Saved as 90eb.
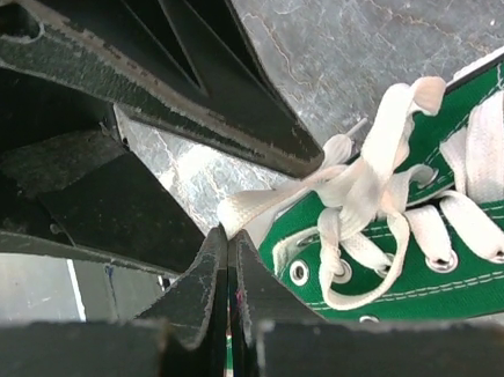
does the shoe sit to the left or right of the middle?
Right
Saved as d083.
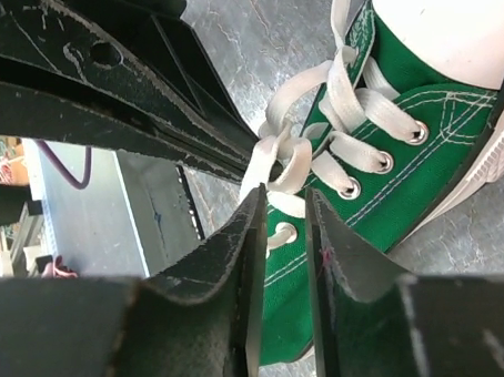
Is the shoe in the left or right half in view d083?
Right
